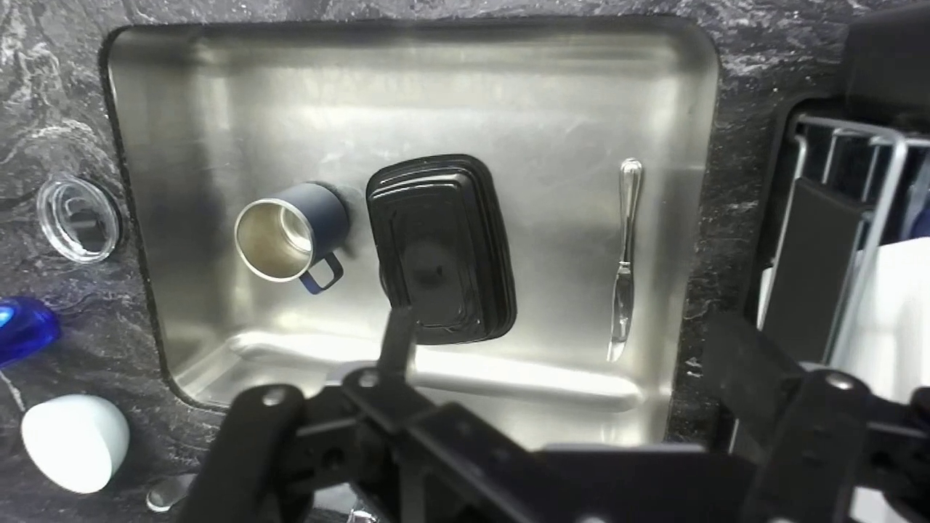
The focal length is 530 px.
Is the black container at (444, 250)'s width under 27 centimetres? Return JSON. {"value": true}
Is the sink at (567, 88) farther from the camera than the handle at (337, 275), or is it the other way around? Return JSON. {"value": "handle"}
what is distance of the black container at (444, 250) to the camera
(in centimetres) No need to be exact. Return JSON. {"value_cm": 58}
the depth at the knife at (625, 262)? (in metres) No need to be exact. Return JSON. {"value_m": 0.58}
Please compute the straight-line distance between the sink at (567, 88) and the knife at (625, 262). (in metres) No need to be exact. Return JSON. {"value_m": 0.19}
